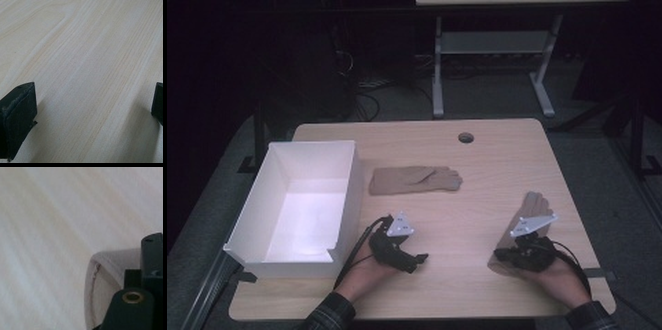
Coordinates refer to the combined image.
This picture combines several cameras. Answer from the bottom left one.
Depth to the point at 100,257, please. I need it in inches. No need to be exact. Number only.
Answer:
4
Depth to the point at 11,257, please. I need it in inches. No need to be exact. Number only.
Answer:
5
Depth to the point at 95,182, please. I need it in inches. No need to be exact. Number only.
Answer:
5
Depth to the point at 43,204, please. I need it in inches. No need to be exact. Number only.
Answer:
6
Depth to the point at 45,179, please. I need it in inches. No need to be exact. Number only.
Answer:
6
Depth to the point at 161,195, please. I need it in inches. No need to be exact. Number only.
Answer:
5
